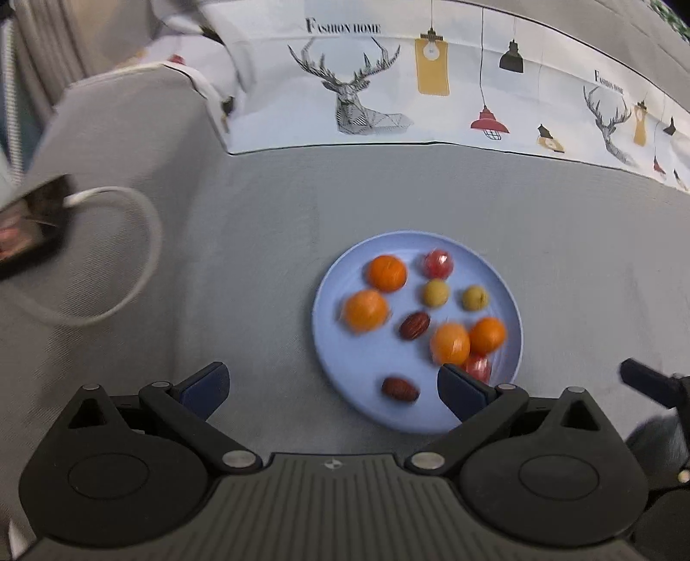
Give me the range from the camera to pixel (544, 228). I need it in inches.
Roughly 14.3 inches.

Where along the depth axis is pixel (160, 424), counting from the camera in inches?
Roughly 2.9 inches.

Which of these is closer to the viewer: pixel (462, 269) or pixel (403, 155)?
Pixel (462, 269).

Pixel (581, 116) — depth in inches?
Roughly 18.4 inches.

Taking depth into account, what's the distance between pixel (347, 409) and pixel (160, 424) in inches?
Roughly 7.9 inches.

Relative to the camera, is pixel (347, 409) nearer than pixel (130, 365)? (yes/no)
No.

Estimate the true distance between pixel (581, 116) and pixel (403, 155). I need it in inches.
Roughly 18.6 inches.

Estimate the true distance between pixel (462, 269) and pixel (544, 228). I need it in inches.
Roughly 6.8 inches.

